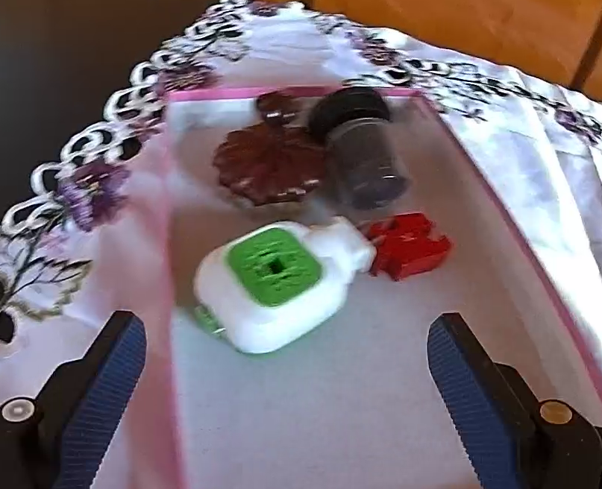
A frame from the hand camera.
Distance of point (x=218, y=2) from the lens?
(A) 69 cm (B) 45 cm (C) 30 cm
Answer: B
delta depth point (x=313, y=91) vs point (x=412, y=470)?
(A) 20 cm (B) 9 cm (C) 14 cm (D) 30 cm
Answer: C
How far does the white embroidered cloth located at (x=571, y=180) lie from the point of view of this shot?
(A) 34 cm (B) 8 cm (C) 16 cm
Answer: A
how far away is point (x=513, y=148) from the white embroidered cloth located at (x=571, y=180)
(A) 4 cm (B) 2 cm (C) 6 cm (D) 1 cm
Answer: C
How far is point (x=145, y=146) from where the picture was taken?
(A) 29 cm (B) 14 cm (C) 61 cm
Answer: A
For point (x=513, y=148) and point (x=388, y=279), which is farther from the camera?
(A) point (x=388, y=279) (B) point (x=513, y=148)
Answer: B
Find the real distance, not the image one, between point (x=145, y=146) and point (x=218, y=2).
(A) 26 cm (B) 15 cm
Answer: A
